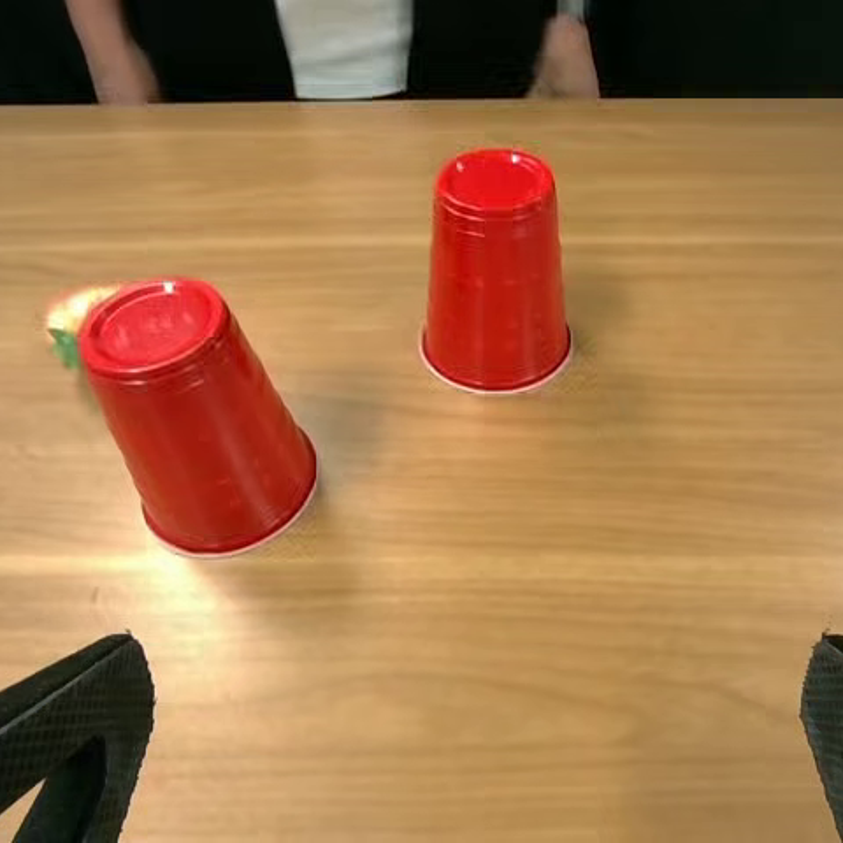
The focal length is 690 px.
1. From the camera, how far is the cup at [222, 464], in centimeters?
~31.2 centimeters
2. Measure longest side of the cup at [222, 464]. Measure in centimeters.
~13.8 centimeters
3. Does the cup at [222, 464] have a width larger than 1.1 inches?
yes
